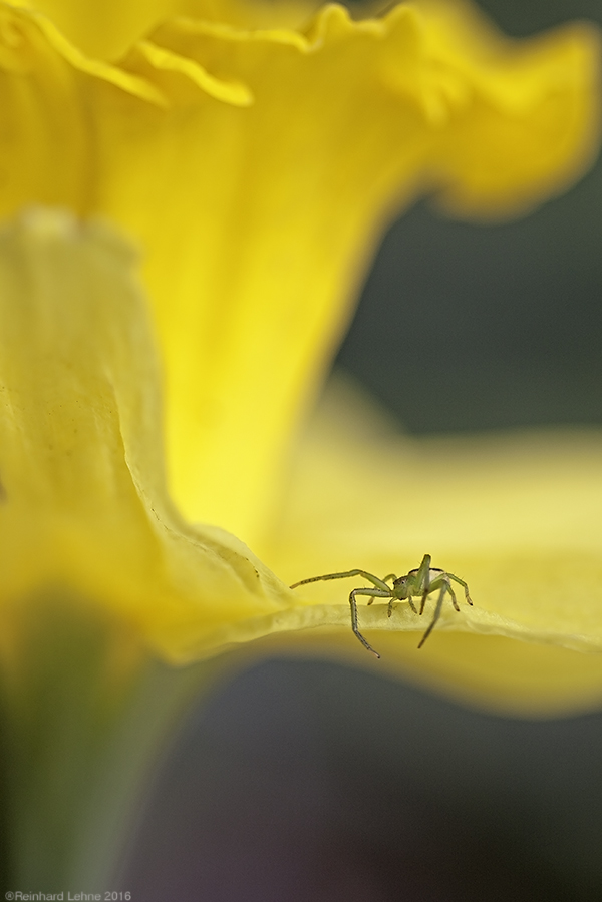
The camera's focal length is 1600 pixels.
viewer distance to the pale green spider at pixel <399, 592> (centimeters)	12
